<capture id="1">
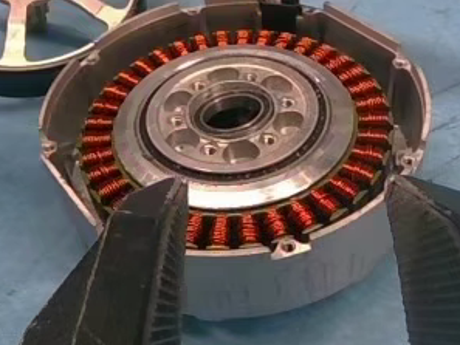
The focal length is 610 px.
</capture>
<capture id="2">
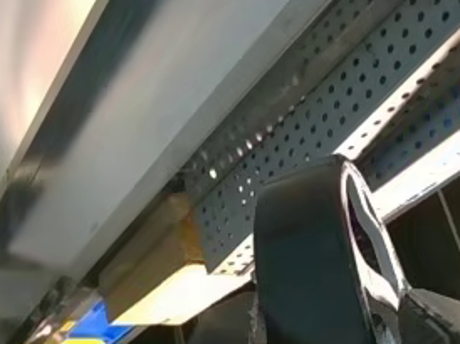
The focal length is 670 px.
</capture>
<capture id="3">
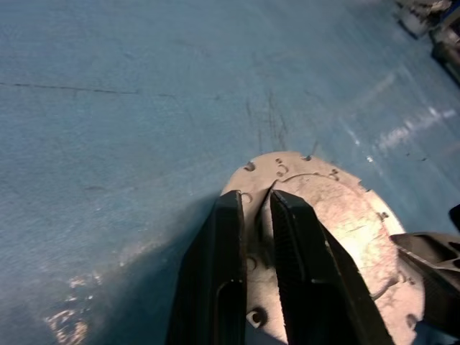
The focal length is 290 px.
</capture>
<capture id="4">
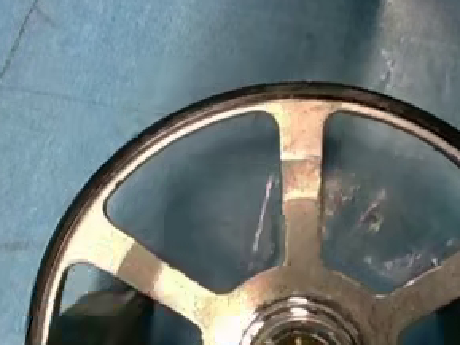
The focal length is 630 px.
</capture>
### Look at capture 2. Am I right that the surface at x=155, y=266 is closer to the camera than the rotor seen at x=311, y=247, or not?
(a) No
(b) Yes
(a)

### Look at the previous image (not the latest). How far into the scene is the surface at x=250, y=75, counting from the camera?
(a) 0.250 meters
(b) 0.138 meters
(a)

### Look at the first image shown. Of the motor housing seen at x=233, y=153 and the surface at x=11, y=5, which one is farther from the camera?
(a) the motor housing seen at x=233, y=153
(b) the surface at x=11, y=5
(b)

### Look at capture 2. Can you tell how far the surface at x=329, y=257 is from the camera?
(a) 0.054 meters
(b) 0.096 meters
(b)

